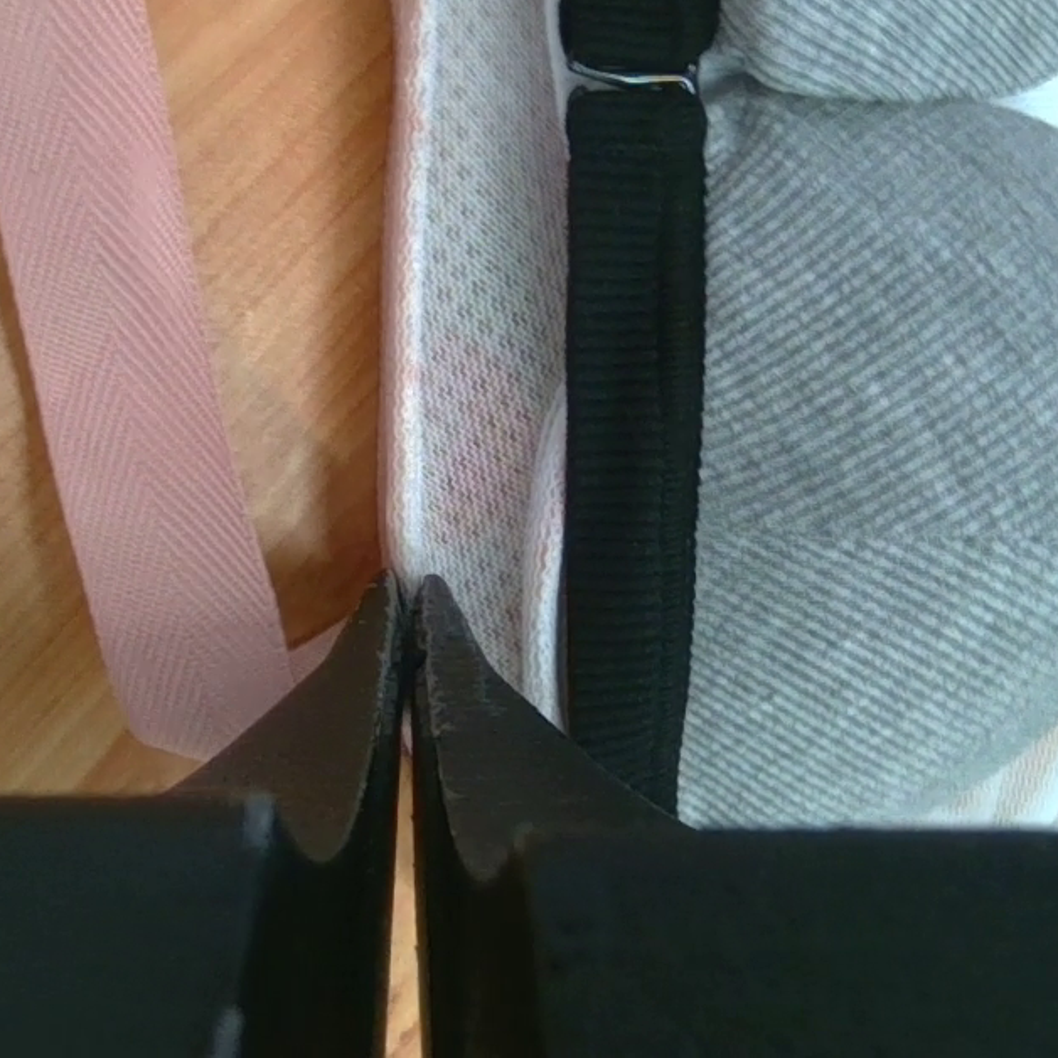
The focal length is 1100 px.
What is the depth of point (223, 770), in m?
0.082
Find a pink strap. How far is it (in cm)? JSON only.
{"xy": [105, 351], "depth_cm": 12.8}
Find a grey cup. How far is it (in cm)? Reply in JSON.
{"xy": [940, 351], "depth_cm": 15.1}
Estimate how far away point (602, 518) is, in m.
0.145
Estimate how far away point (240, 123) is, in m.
0.136
